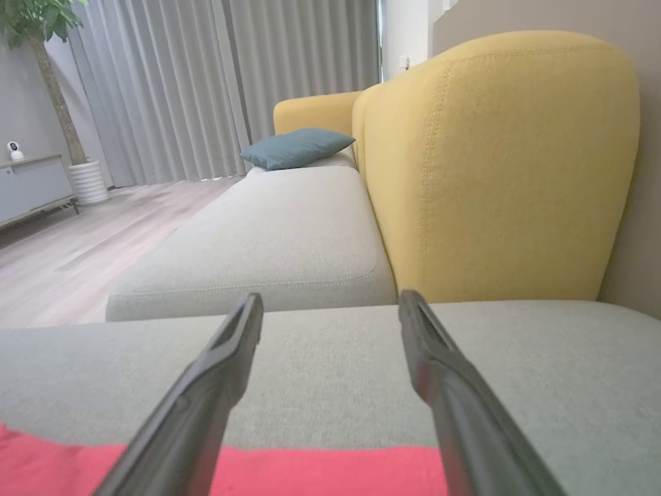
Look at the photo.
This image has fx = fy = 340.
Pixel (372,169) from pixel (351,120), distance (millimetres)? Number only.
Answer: 1692
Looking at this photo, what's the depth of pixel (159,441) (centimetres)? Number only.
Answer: 5.7
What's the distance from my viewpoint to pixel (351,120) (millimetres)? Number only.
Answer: 2670
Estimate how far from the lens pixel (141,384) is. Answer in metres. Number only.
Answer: 0.317
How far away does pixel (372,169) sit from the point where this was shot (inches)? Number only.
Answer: 44.7
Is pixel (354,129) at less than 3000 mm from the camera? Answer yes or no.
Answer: Yes
